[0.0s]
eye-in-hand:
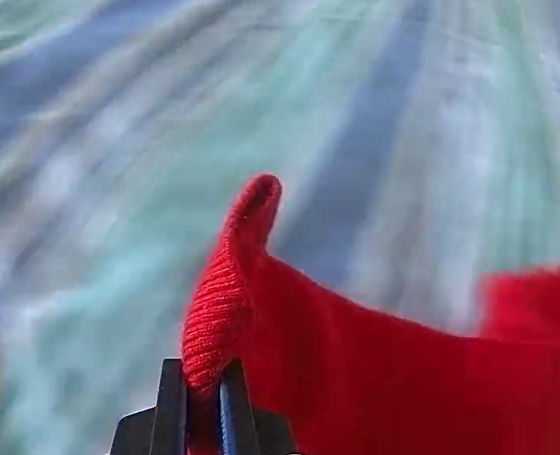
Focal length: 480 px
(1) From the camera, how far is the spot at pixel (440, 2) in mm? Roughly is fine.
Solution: 602
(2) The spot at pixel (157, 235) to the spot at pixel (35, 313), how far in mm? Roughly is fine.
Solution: 72
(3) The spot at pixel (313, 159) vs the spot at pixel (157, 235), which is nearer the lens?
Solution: spot at pixel (157, 235)
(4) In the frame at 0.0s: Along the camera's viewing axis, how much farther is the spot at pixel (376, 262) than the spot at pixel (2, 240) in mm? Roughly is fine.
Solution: 69
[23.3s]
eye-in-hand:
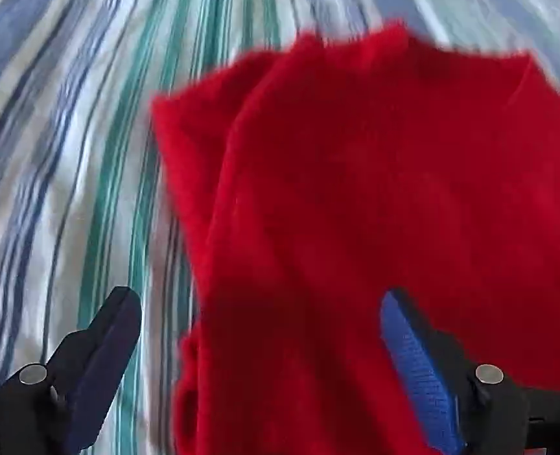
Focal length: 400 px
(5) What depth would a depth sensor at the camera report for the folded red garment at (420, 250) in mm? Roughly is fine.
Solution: 181
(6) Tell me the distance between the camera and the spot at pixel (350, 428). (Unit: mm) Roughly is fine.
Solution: 138
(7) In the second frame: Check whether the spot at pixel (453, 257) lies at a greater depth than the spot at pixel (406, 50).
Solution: no
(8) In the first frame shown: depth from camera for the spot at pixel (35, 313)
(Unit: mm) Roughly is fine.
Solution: 194
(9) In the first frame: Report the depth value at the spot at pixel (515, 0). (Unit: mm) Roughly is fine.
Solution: 811
